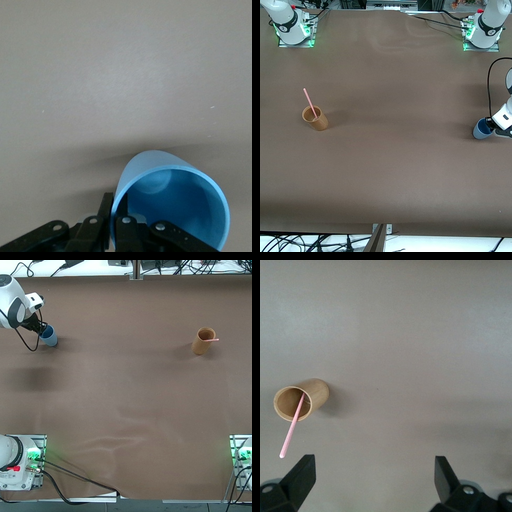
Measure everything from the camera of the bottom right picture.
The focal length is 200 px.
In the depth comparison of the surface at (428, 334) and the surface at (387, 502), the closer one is the surface at (428, 334).
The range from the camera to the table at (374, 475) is 59.9 cm.
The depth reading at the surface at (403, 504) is 61.5 cm.
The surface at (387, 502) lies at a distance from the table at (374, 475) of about 10.1 cm.
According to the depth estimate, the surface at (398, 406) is 56.0 cm from the camera.
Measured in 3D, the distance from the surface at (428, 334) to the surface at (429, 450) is 32.5 cm.
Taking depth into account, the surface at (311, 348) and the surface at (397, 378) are 24.1 cm apart.
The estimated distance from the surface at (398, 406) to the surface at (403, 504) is 31.2 cm.
